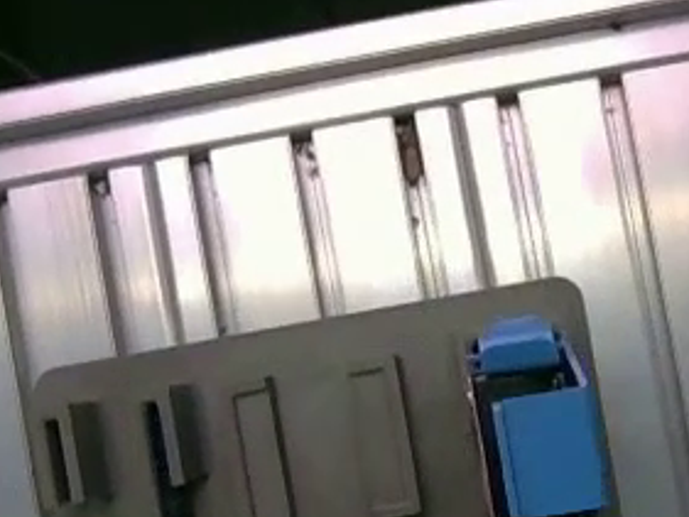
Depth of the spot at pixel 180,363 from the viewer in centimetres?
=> 37.0
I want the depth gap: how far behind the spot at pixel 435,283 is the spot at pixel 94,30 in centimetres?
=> 93.6
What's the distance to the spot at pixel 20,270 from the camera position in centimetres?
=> 39.6
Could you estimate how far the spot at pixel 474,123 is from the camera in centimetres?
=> 37.0
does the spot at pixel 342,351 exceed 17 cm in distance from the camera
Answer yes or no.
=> Yes.
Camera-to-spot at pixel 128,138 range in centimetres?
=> 39.1
